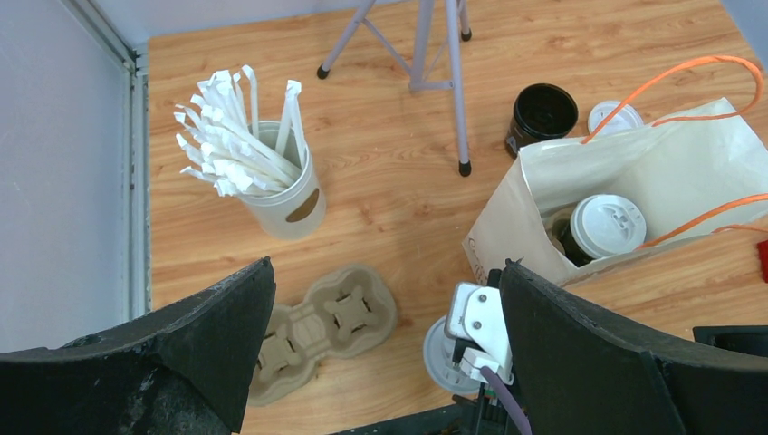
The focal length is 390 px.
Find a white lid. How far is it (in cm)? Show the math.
Location: (609, 228)
Endpoints: (571, 232), (643, 217)
Apparent size = √((643 - 571)² + (232 - 217)²) = 74 px
Physical size ≈ 8.9 cm
Depth = focal length × physical size / apparent size = 390 × 8.9 / 74 = 46.9 cm
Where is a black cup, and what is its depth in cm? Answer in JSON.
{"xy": [545, 112], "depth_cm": 58.1}
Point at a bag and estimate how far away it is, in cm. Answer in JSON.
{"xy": [684, 163], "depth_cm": 41.1}
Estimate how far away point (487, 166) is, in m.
0.634
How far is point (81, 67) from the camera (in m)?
0.599
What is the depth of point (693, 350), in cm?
7.2
